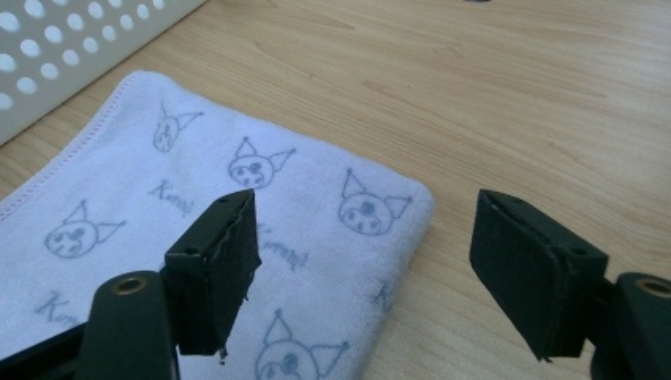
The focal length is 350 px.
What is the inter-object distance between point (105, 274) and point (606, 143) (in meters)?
0.26

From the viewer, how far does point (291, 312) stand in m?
0.12

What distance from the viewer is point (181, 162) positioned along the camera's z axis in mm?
152

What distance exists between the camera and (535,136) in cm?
19.6

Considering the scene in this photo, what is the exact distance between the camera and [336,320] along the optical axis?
0.11 meters

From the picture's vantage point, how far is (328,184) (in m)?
0.14

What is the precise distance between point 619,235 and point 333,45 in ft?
0.68

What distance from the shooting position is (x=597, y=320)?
6.5cm

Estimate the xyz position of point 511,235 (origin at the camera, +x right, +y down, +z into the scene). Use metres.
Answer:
(0.041, 0.011, 0.080)

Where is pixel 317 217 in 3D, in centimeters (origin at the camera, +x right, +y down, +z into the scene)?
(-0.7, 1.1, 13.2)

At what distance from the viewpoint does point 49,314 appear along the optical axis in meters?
0.12

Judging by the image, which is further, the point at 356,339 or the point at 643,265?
the point at 643,265

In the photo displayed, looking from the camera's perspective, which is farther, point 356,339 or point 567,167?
point 567,167

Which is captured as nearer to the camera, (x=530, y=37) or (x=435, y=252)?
(x=435, y=252)

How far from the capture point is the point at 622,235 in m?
0.16

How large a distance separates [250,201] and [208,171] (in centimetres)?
6.3
